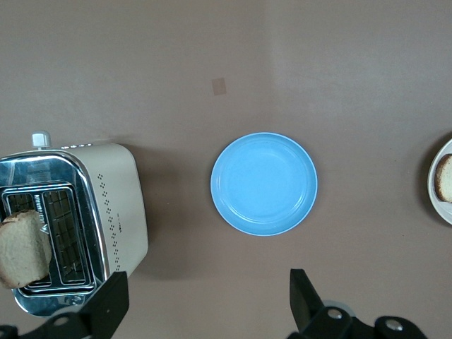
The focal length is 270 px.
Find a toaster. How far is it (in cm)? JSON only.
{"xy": [82, 187], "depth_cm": 36.8}
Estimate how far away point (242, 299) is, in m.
0.581
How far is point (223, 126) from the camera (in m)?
0.521
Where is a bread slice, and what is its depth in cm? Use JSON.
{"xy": [25, 250], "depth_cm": 37.7}
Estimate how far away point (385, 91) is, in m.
0.491
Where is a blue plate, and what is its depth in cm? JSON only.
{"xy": [264, 176], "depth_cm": 52.5}
